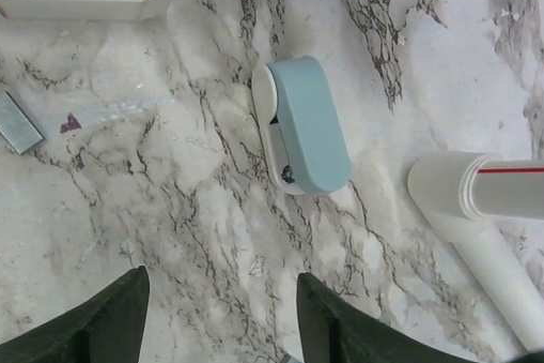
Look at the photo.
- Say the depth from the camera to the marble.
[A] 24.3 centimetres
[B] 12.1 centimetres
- A
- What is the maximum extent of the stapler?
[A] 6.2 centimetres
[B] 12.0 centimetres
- A
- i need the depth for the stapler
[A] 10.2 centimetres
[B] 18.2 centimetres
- B
